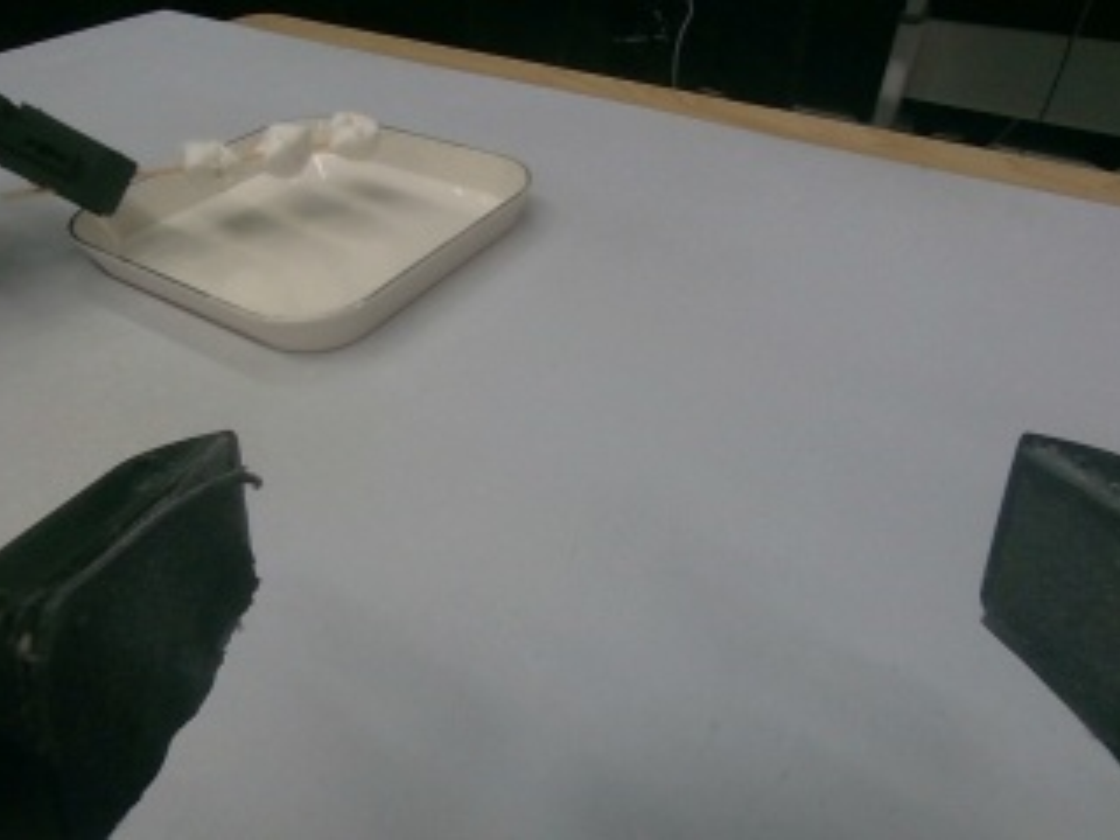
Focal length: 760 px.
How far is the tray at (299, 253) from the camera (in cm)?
29.2
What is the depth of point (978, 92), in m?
1.469
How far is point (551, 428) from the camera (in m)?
0.236
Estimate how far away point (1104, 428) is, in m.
0.234
